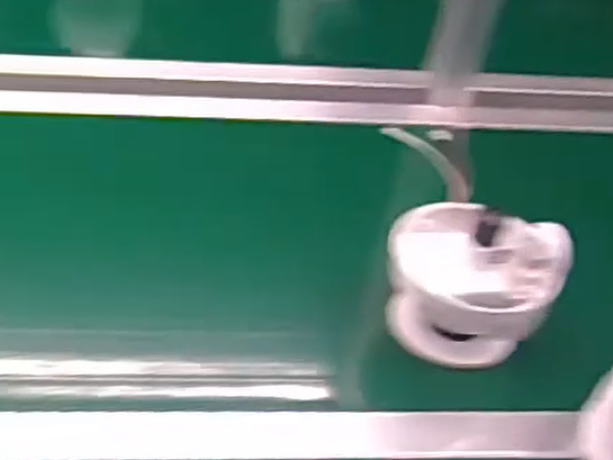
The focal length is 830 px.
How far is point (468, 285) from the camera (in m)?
0.591
